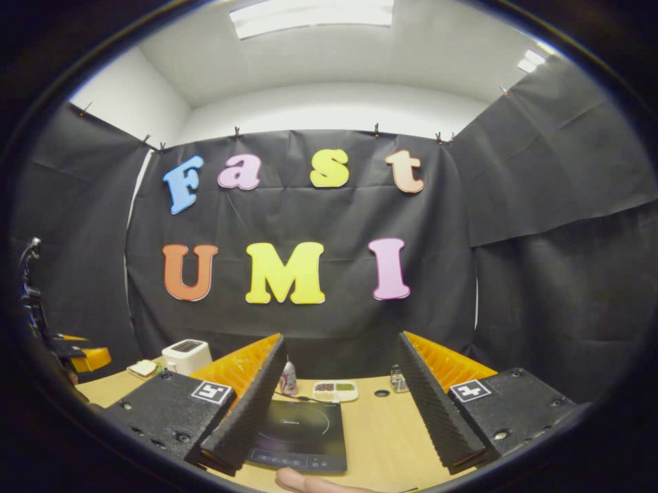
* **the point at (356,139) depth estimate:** 113.2 cm
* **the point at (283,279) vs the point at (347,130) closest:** The point at (283,279)
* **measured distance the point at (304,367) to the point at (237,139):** 143.1 cm
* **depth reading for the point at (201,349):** 65.3 cm
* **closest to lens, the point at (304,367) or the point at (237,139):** The point at (304,367)
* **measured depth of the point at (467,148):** 90.7 cm
